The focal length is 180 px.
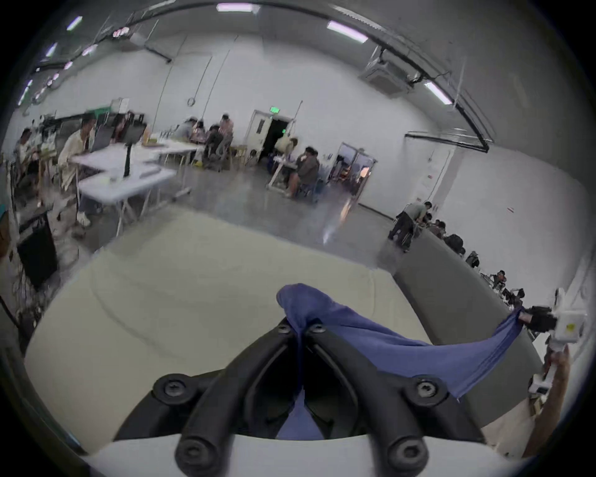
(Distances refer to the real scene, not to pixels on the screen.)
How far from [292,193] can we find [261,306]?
362.8cm

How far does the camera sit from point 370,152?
605.1 cm

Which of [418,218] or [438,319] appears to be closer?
[438,319]

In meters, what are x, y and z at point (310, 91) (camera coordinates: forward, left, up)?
(4.876, -0.451, 5.271)

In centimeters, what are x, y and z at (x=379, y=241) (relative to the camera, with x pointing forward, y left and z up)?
(405.8, -199.8, -6.5)

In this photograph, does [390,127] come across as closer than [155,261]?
No

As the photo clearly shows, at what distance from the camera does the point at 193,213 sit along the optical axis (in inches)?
44.36

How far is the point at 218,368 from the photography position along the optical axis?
1.392ft

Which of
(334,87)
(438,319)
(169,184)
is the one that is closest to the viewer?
(438,319)

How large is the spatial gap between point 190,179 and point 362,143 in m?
5.995

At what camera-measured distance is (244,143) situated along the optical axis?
5712 mm

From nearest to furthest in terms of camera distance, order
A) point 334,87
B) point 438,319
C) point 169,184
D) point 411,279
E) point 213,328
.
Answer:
1. point 213,328
2. point 438,319
3. point 411,279
4. point 169,184
5. point 334,87

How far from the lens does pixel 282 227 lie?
8.799ft

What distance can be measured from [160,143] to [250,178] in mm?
2931

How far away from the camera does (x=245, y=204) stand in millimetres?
2872

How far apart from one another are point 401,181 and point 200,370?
831.3 cm

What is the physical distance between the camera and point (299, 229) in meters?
2.867

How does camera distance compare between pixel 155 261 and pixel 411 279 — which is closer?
pixel 155 261

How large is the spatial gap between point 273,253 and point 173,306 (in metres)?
0.665

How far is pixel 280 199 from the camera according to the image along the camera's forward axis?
378.3cm

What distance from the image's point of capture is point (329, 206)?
4.945 m

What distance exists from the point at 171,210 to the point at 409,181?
832.6 centimetres

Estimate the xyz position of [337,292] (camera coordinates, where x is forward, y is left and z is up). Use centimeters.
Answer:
(98.8, -23.2, -31.2)
